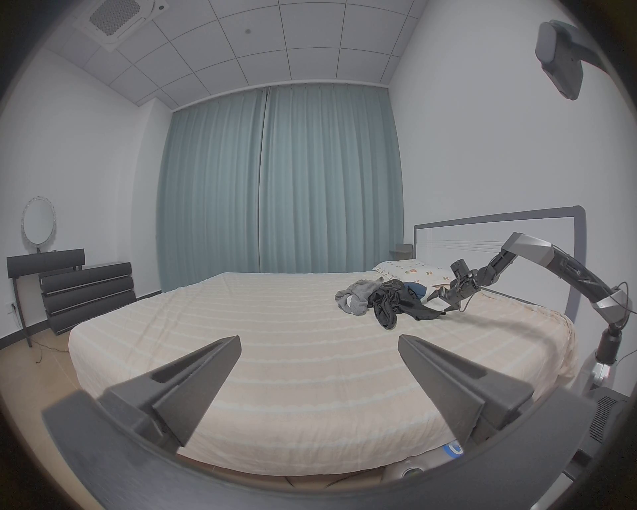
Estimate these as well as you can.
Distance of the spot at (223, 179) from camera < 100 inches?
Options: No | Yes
Yes

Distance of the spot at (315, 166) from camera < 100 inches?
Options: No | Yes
Yes

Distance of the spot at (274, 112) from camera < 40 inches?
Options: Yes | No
No

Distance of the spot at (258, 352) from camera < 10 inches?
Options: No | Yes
No

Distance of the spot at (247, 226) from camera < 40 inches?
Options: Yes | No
No

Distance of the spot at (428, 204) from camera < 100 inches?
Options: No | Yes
Yes

